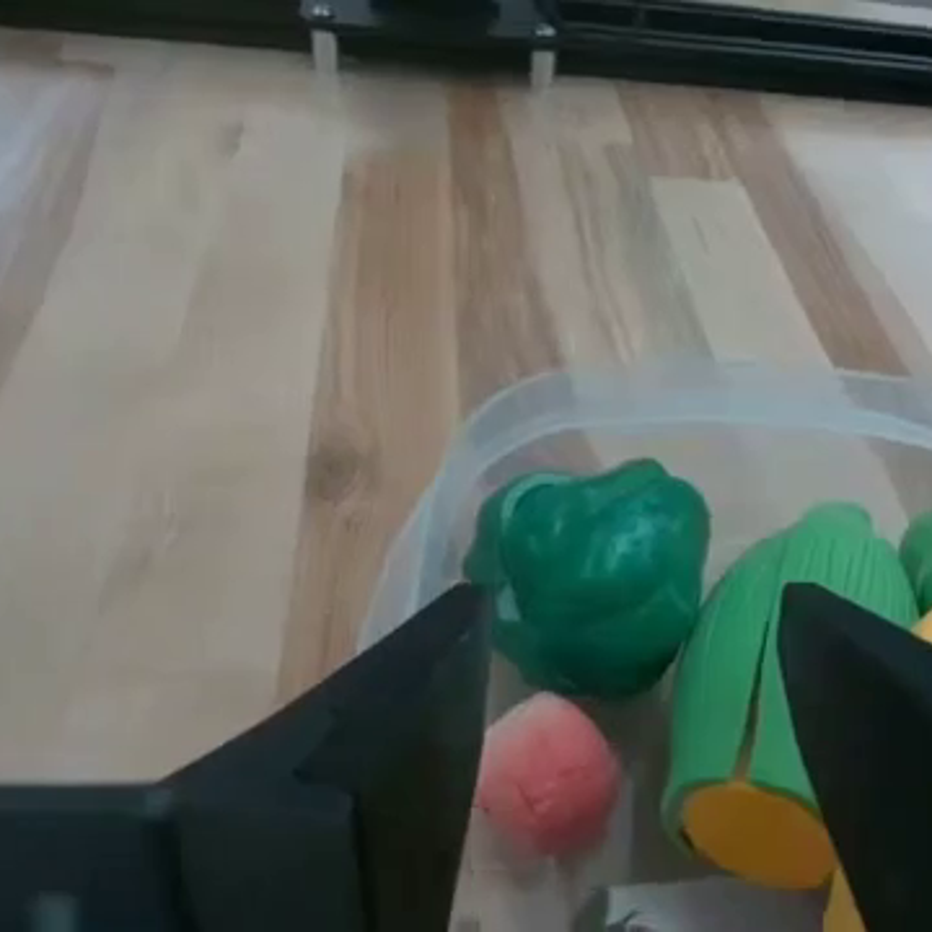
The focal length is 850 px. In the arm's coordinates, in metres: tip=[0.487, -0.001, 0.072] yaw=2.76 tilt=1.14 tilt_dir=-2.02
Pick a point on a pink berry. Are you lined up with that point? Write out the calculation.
Pink berry: at (550, 772)
Going straight down, the gripper lands at: (566, 806)
Error right in the picture ≈ -0.003 m
Error up in the picture ≈ 0.005 m
Picture right, in the arm's axes = (cos(yaw), sin(yaw)) = (cos(2.76), sin(2.76)) = (-0.928, 0.372)
Picture up, in the arm's axes = (-sin(yaw), cos(yaw)) = (-0.372, -0.928)
Move = error right × picture right + error up × picture up = -0.003 × (-0.928, 0.372) + 0.005 × (-0.372, -0.928) = (0.001, -0.006) m
Target = tip + move = (0.487, -0.001) + (0.001, -0.006) = (0.488, -0.007) m
Length of the move = √(0.001² + (-0.006)²) = 0.006 m
Lined up (within 0.02 m)? 0.006 < 0.02, so yes
